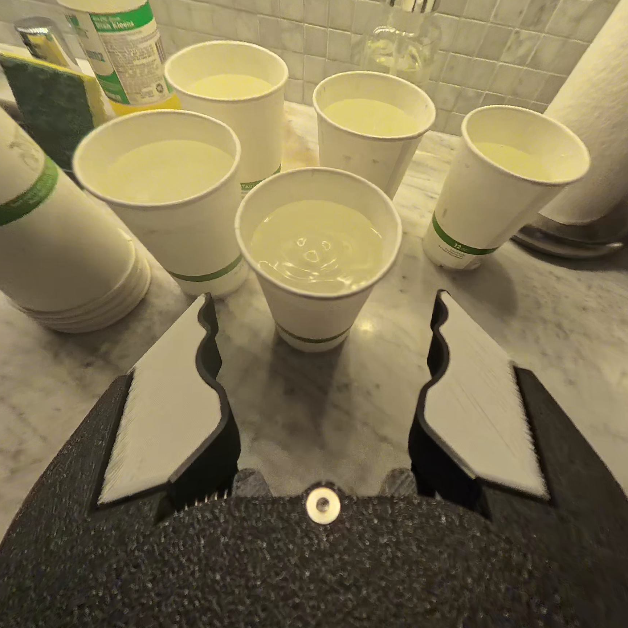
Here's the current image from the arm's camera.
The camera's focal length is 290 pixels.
Question: For the point at (450, 392) and the point at (398, 107), which is farther from the camera?
Answer: point at (398, 107)

Question: From the camera, how far is the point at (404, 525)? I need it in inches. Number only.
Answer: 1.9

Question: Please determine how far apart the point at (399, 198) and the point at (433, 41) are. I need it in inches. Number only.
Answer: 5.4

Question: Estimate the camera's range to the point at (433, 41). I need it in inches. Number only.
Answer: 10.6

Question: How far from the camera would you say the point at (29, 344) is? I need it in inches. Number only.
Answer: 9.1

Question: From this vantage point, how far off is the point at (399, 198)? I need it in inches. Number only.
Answer: 12.8

Question: Between the point at (450, 392) and the point at (404, 525), how far is it? I need it in inches. Number only.
Answer: 1.5

